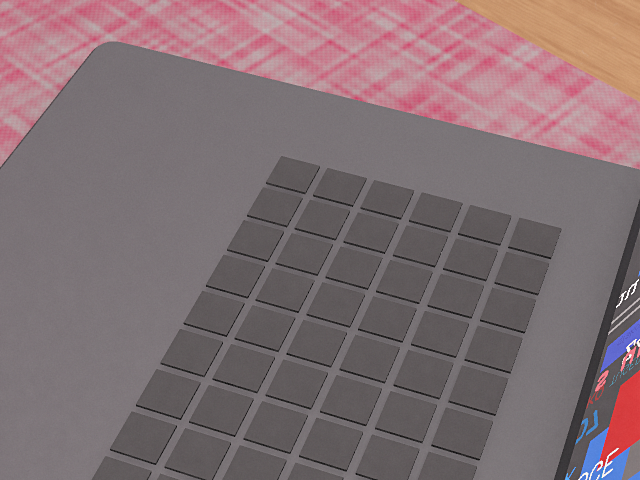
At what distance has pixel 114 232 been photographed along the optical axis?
1.698 feet

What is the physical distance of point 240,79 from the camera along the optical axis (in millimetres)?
581

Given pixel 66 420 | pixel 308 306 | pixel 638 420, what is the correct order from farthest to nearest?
pixel 308 306 → pixel 66 420 → pixel 638 420

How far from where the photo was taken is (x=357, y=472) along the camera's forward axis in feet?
1.45

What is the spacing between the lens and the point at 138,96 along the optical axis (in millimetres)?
573

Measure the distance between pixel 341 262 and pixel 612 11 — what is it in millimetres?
1530

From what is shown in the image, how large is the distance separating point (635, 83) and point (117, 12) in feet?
4.30

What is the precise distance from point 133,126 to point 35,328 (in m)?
0.11

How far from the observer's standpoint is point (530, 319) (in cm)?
49.0

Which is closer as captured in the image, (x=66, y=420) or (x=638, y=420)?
(x=638, y=420)

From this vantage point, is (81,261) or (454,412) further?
(81,261)

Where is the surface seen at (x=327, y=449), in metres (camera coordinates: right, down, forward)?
(0.002, 0.067, 0.449)

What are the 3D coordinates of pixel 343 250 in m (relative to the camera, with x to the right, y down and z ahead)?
(0.009, 0.004, 0.511)

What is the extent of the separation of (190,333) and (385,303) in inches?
2.70

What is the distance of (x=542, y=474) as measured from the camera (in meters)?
0.44

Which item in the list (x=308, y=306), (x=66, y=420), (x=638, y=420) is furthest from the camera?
(x=308, y=306)

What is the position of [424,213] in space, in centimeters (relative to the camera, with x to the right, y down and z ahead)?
(3.9, -1.0, 52.5)

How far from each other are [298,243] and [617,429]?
0.15 metres

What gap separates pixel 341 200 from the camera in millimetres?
530

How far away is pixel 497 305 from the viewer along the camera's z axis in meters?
0.49

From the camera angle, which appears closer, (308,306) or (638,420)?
(638,420)

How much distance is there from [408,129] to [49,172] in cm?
14.1

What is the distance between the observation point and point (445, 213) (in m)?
0.53
